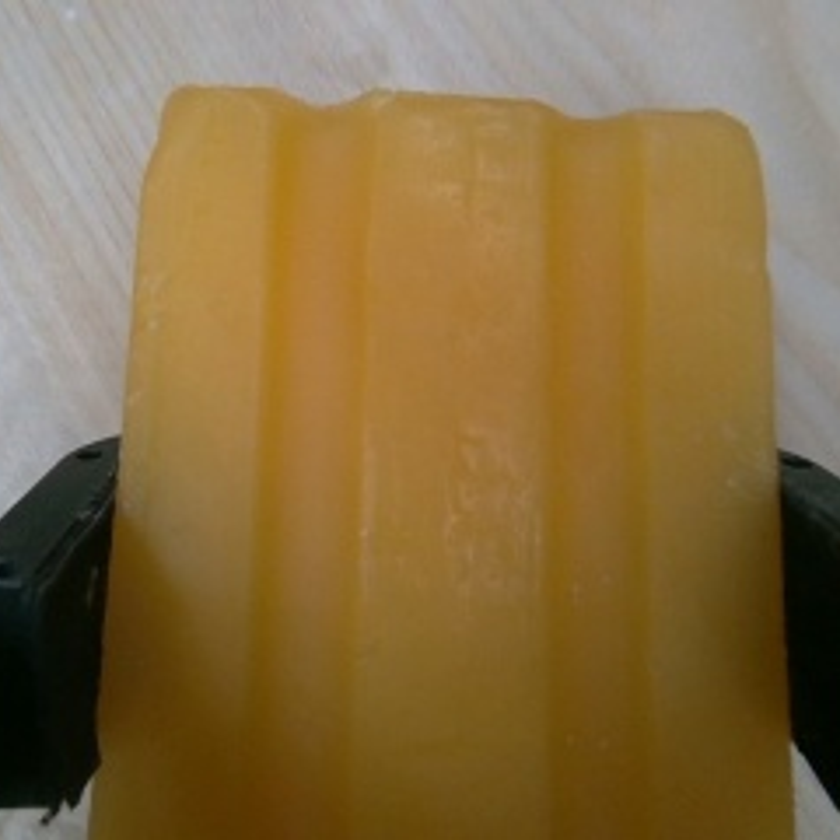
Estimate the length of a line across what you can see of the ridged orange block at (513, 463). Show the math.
Real size ≈ 6.9 cm
Opposite edges: (120, 463), (778, 463)
Apparent size = 778 - 120 = 658 px
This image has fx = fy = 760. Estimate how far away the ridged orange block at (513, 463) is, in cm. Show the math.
Distance from the camera = focal length · real size / apparent size = 760 · 6.9 / 658 = 8.0 cm
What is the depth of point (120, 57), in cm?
12.0
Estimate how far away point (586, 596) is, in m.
0.08
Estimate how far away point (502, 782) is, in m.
0.07
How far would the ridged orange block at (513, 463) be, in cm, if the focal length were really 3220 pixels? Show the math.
Distance from the camera = focal length · real size / apparent size = 3220 · 6.9 / 658 = 33.8 cm
